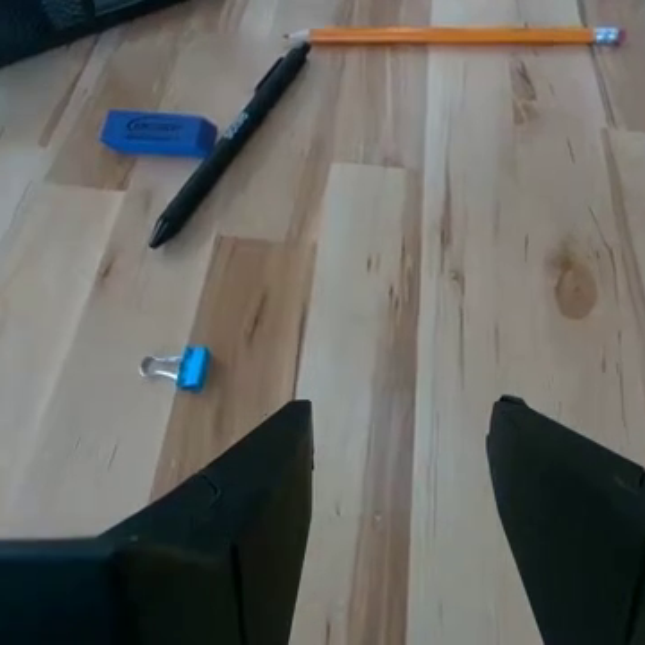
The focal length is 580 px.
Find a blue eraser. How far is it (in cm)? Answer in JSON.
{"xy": [140, 133], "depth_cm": 26.0}
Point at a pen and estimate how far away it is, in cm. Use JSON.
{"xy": [278, 77], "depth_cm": 28.3}
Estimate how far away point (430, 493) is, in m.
0.20
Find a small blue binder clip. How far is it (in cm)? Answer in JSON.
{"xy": [192, 364], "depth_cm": 20.9}
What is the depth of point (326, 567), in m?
0.18
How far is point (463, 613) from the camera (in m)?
0.18
